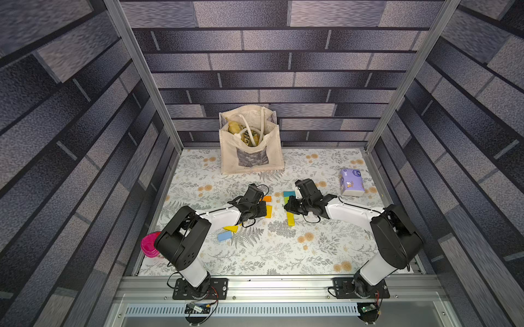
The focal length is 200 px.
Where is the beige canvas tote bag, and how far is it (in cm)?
(250, 135), 97.5 cm
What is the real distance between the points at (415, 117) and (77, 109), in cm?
126.6
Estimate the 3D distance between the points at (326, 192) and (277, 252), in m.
0.405
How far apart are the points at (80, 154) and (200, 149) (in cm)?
67.0
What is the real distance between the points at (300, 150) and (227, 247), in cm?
70.9
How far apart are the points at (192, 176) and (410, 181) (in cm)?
109.5
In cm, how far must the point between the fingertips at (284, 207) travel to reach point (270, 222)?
9.8
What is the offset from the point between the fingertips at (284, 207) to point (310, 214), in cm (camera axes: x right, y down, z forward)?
12.7, 4.0, 4.1
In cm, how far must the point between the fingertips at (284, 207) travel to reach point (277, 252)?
19.4
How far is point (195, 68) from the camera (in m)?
0.896
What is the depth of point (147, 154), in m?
0.941
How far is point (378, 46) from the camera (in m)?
0.841
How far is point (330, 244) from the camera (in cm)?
86.7
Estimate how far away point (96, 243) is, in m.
0.652
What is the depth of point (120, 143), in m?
0.754
